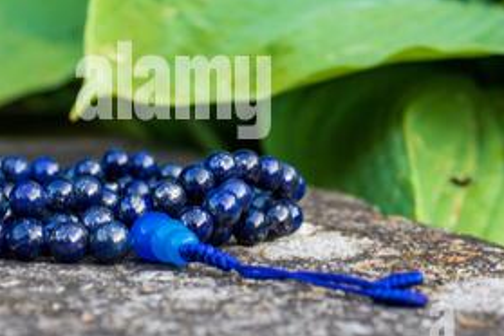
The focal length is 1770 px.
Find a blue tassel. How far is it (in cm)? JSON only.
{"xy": [192, 250], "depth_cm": 36.3}
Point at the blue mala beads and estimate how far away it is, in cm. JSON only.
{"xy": [121, 214], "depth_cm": 38.5}
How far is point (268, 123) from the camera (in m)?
0.54
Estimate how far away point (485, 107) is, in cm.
50.6
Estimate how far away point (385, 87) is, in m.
0.52
